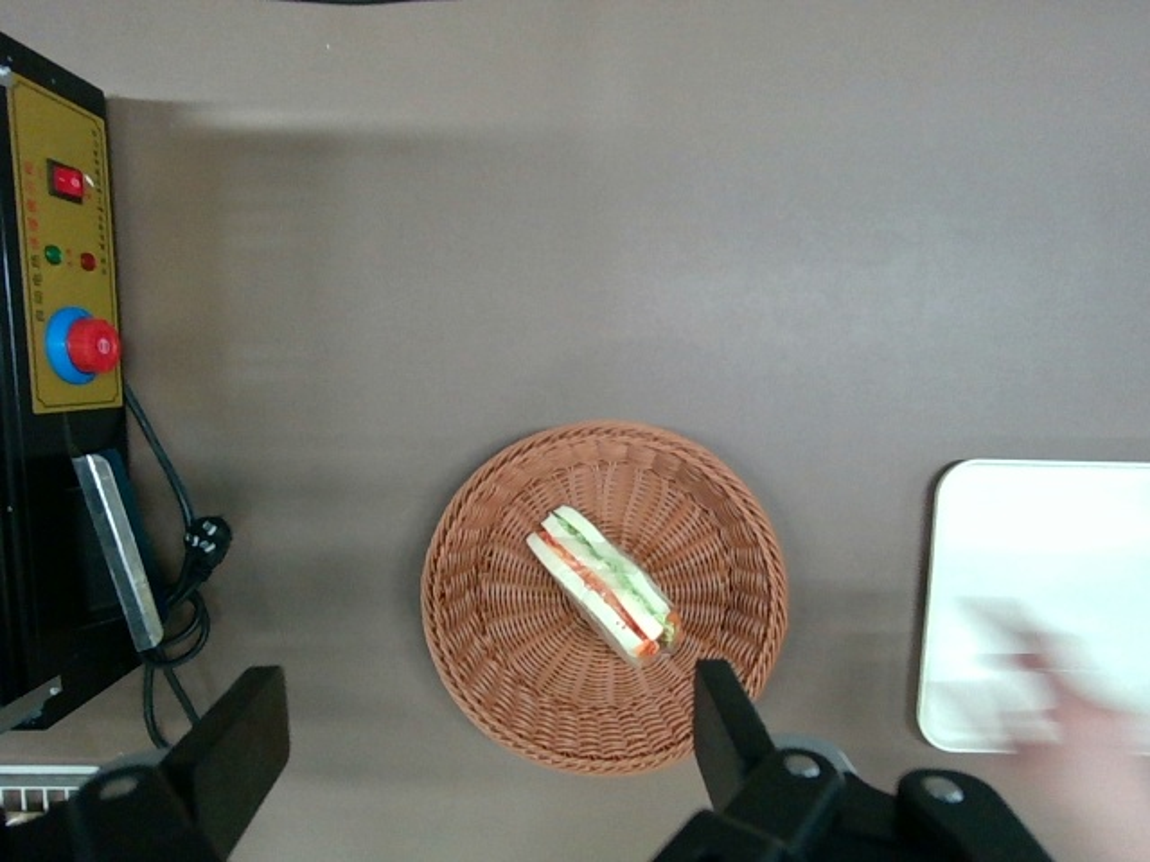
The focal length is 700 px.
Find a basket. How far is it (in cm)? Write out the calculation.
Position in the image: (525, 665)
Opposite edges: (462, 710), (740, 482)
Span in the image = sqrt((740 - 462)^2 + (710 - 482)^2) = 360 px
Real span: about 29.2 cm
Depth = focal length * real span / span in the image = 700 * 29.2 / 360 = 56.8 cm
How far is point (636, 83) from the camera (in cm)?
57.1
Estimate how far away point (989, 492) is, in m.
0.60
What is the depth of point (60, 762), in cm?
63.8
